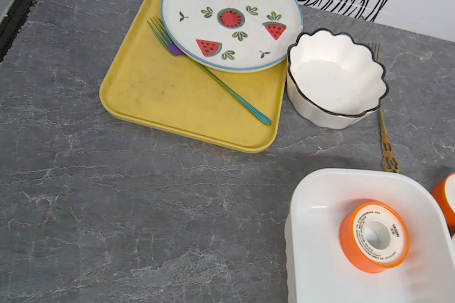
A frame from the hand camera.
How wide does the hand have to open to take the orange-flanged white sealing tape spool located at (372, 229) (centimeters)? 8
